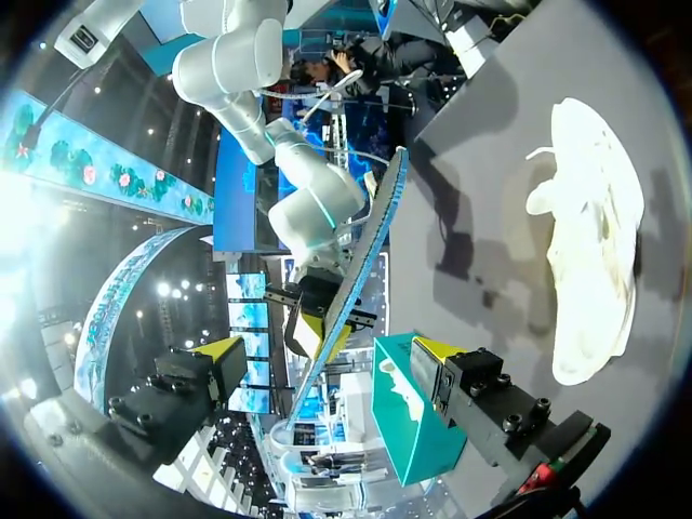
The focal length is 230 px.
Question: Is pixel (484, 323) further away from the camera than pixel (510, 218)?
Answer: yes

Question: Who's closer to the camera, pixel (162, 167) or pixel (478, 209)?
Answer: pixel (478, 209)

Question: Tell me the distance from the camera to pixel (171, 268). [millimeters] Leave out the unit.
Answer: 4006

Question: Tell me the distance from the camera to pixel (398, 77). [millimeters] Leave out the unit.
Answer: 1144

Question: Pixel (440, 428) — depth (millimeters)? Leave out the unit.
Answer: 317

